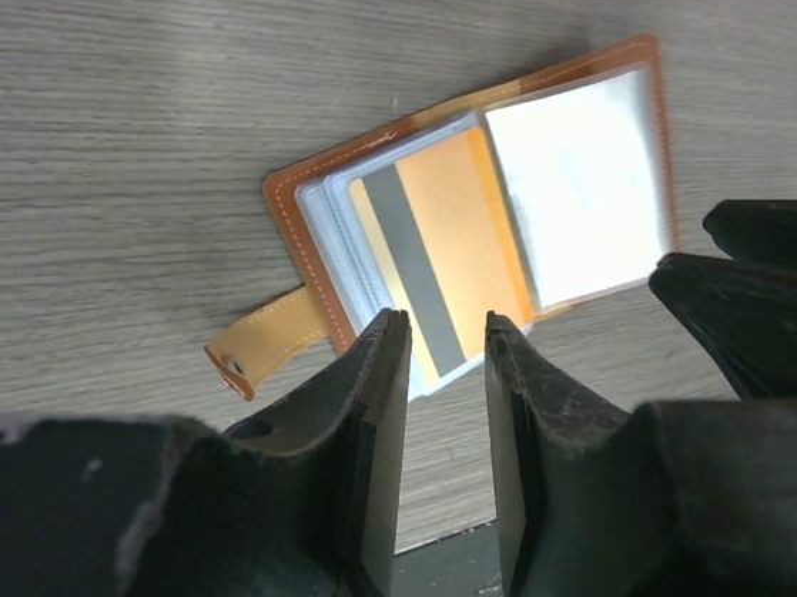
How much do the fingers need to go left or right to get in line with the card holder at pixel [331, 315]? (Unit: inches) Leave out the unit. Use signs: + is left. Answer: +1.6
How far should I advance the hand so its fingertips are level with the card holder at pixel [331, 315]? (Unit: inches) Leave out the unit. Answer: 1.3
